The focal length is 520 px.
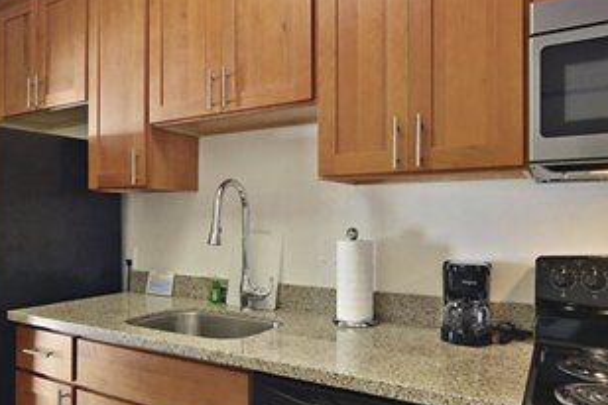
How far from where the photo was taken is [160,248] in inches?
97.9

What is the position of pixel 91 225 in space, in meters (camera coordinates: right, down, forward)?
(-1.01, 0.11, 2.39)

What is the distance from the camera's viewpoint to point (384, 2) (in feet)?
5.23

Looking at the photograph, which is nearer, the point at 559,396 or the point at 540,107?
the point at 559,396

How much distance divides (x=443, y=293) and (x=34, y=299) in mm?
1642

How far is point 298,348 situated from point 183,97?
3.42ft

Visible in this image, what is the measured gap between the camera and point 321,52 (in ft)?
5.56

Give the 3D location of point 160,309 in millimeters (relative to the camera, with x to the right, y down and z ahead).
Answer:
(-605, 449, 2115)

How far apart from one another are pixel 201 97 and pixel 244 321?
2.85 ft

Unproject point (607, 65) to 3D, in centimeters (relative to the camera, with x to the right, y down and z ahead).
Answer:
(69, -31, 129)

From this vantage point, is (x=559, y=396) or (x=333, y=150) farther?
(x=333, y=150)

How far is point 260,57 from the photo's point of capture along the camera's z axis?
5.90ft

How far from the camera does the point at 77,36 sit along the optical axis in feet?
7.48

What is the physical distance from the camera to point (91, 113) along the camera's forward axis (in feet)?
7.28

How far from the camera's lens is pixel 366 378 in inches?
48.5

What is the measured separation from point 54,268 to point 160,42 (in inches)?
42.5

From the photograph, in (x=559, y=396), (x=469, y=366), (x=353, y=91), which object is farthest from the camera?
(x=353, y=91)

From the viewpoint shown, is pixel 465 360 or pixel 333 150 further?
pixel 333 150

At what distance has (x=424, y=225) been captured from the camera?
73.6 inches

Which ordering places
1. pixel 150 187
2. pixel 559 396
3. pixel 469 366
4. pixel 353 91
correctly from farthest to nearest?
1. pixel 150 187
2. pixel 353 91
3. pixel 469 366
4. pixel 559 396

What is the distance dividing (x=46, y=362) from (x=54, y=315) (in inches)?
7.0

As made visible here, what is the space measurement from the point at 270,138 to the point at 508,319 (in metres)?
1.12

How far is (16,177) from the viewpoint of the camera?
206 cm
